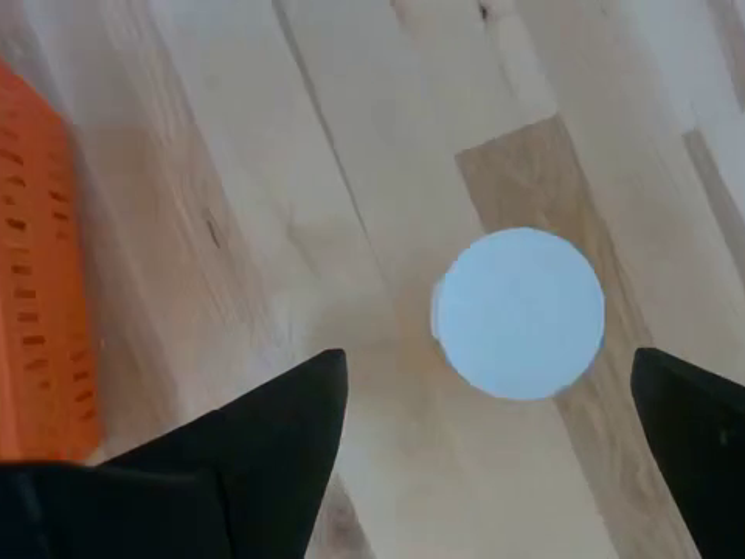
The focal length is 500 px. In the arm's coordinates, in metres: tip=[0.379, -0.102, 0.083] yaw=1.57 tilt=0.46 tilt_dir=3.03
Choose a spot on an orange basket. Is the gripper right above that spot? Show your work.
Orange basket: pixel (22, 382)
Spot straight below the gripper: (484, 366)
Gap right in the image ≈ -0.127 m
Gap up in the image ≈ -0.005 m
Image right, in the arm's axes = (cos(yaw), sin(yaw)) = (cos(1.57), sin(1.57)) = (0.001, 1.000)
Image up, in the arm's axes = (-sin(yaw), cos(yaw)) = (-1.000, 0.001)
Move = gap right * image right + gap up * image up = -0.127 * (0.001, 1.000) + (-0.005) * (-1.000, 0.001) = (0.005, -0.127) m
Goal = tip + move = (0.379, -0.102) + (0.005, -0.127) = (0.384, -0.229) m
Length of the move = sqrt(0.005^2 + (-0.127)^2) = 0.127 m
Lined up (within 0.02 m)? 0.127 >= 0.02, so no
